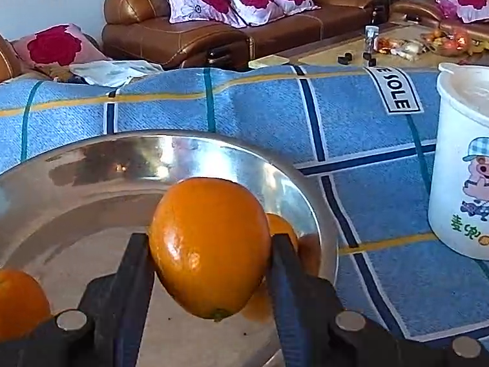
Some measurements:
How wide does the small orange at (207, 232) measure? [cm] Just the number.

3.4

The steel bowl at (67, 209) to the small orange at (207, 232), how far? [cm] Just the number.

20.3

From this vantage point, how far off is the small orange at (207, 232)? [cm] Just the number.

10.1

